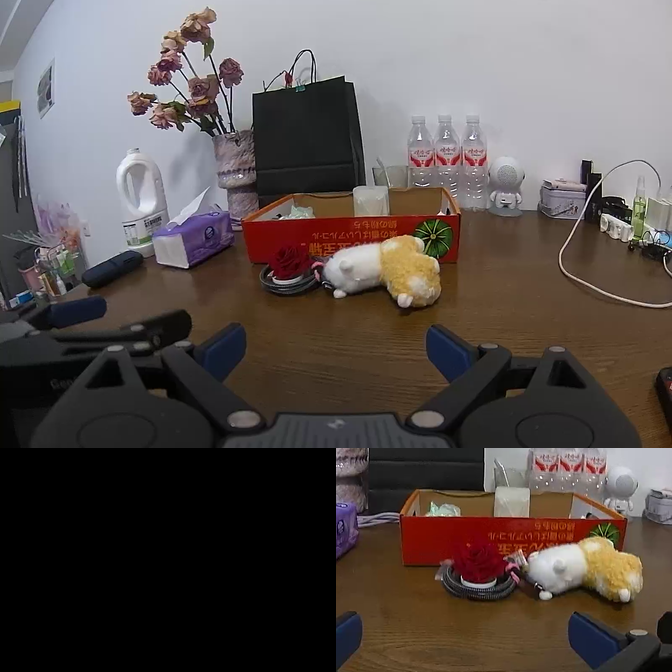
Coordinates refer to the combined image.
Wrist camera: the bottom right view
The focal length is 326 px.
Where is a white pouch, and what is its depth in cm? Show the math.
Location: (512, 502)
Opposite edges: (494, 501), (529, 502)
Apparent size = √((529 − 494)² + (502 − 501)²) = 35 px
True size ≈ 6.4 cm
Distance = focal length × true size ÷ apparent size = 326 × 6.4 ÷ 35 = 59.6 cm
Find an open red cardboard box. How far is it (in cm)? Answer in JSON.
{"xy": [510, 542], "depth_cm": 43.2}
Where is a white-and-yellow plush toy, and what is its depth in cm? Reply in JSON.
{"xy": [588, 567], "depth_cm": 35.4}
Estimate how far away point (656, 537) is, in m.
0.596
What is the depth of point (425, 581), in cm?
39.6
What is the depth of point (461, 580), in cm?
36.8
